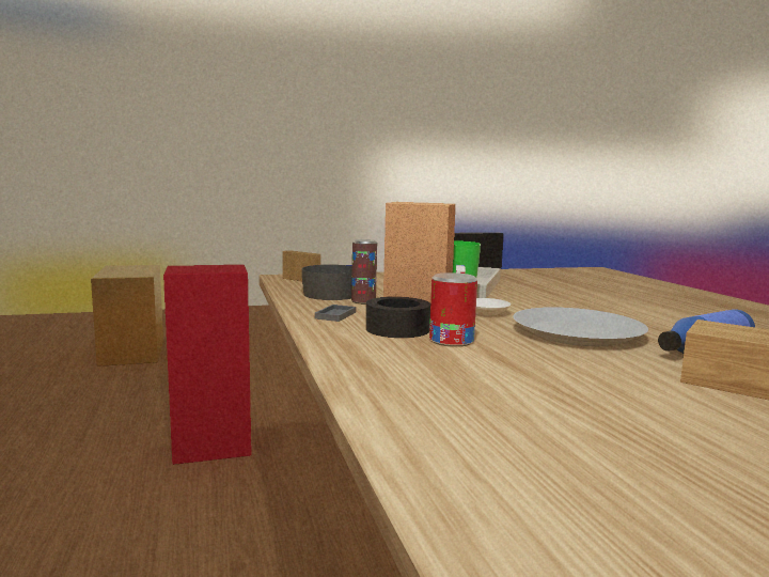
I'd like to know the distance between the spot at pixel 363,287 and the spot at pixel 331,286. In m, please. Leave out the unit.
0.078
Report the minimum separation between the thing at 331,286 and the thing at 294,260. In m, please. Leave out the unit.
0.081
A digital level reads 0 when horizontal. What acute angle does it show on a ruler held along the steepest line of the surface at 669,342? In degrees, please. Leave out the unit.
90
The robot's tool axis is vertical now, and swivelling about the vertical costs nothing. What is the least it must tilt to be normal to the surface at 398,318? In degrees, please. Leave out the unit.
90
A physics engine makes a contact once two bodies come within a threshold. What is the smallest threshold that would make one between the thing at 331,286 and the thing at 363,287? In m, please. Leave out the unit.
0.011
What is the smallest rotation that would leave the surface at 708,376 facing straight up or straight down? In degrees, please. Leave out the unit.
90
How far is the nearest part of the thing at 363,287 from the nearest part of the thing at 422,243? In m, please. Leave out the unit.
0.057
